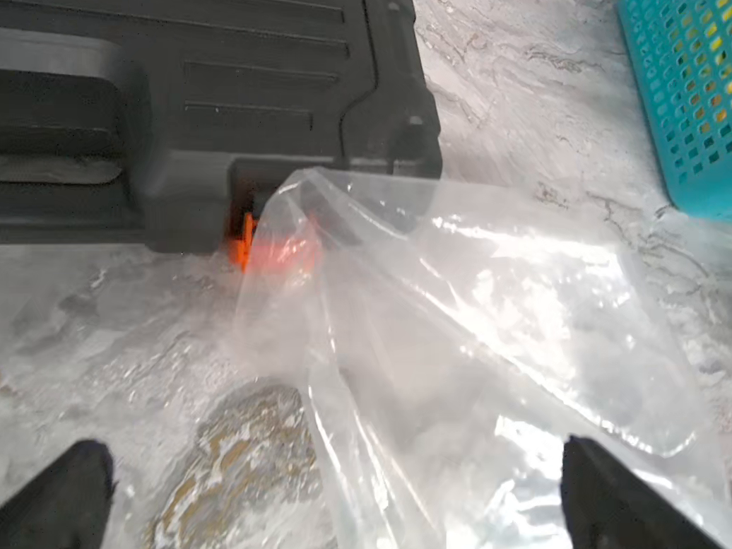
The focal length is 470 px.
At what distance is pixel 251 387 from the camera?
22.1cm

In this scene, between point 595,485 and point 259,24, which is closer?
point 595,485

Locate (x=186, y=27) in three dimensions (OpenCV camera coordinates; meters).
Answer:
(-0.068, -0.087, 0.164)

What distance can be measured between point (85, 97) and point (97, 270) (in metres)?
0.075

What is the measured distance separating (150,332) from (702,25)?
38.3cm

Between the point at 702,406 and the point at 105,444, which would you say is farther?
the point at 702,406

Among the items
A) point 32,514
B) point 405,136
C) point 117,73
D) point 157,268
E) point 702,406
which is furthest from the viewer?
point 702,406

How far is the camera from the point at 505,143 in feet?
1.034

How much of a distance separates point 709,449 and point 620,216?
138mm

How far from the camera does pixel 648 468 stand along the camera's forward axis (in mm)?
287

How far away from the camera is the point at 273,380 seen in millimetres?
225

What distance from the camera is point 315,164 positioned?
172mm

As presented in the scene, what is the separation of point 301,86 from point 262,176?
0.124 ft

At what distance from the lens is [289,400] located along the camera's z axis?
0.740ft

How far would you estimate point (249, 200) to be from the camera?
180mm

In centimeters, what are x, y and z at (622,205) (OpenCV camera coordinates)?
(17.8, -4.7, 33.9)

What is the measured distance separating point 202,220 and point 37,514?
107mm

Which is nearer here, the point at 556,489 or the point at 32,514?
the point at 32,514

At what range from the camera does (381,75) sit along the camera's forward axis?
0.190m

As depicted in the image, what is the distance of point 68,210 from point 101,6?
0.227 ft

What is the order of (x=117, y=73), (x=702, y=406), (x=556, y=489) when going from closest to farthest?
1. (x=117, y=73)
2. (x=556, y=489)
3. (x=702, y=406)

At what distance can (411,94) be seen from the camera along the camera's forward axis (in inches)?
7.60

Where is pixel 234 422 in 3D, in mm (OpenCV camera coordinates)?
(-58, 59, 215)
